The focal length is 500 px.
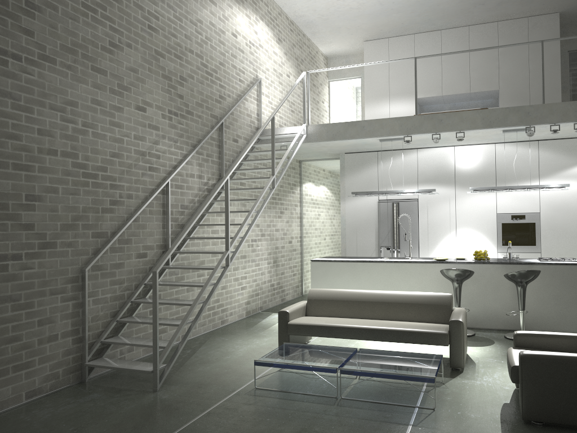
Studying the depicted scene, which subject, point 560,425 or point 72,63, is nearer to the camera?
point 560,425

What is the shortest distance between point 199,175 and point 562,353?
5033 mm

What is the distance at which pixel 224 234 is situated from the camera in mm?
7822

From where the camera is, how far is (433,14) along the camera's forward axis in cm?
1061

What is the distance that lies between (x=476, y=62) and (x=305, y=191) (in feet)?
15.7

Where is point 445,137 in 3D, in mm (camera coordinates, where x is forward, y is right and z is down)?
(8401, 2638, -1331)

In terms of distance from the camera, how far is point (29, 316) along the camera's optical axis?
4451 mm

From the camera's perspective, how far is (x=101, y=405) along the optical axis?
4333 millimetres

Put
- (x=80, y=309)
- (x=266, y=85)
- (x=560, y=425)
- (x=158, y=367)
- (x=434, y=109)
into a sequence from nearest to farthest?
(x=560, y=425) < (x=158, y=367) < (x=80, y=309) < (x=266, y=85) < (x=434, y=109)

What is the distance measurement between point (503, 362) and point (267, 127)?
5.85 meters

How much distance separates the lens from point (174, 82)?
21.7 feet

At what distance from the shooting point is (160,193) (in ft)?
20.6

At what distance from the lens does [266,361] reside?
15.4ft

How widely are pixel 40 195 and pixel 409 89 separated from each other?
917cm

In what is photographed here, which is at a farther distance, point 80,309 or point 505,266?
point 505,266

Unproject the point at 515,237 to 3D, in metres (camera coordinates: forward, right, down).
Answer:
(8.87, 4.03, 0.38)

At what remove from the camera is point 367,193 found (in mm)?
8587

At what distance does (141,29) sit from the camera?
6009mm

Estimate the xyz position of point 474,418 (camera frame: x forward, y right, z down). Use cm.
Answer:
(393, 146, 159)

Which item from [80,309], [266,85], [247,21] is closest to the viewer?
[80,309]

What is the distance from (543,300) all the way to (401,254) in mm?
2958

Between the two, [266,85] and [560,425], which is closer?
[560,425]

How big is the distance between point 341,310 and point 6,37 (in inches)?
180
